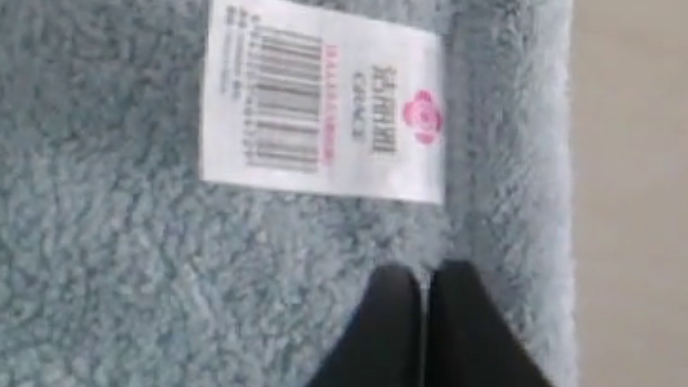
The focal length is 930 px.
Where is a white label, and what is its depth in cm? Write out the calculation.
Location: (325, 101)
Edge pixels: (318, 193), (334, 11)
Size in pixels = √((334 − 318)² + (193 − 11)²) = 183 px
Physical size ≈ 3.0 cm
Distance from the camera = focal length × physical size ÷ size in pixels = 930 × 3.0 ÷ 183 = 15.2 cm
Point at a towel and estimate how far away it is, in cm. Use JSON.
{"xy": [71, 321], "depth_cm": 14.9}
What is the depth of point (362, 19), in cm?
15.9
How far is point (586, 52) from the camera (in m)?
0.17
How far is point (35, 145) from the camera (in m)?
0.15
